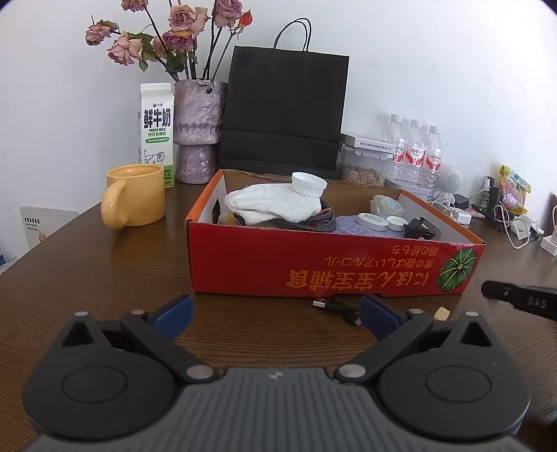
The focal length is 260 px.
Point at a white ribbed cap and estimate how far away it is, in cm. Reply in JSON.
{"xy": [308, 184], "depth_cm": 27.8}
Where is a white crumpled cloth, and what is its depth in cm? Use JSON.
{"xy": [274, 205], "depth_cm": 25.3}
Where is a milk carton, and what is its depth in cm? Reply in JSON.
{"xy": [156, 128], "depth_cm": 46.7}
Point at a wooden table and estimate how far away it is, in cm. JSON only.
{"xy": [104, 278], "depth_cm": 22.9}
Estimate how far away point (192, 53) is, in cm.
41.8
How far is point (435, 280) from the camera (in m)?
0.247
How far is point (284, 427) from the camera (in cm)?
4.1
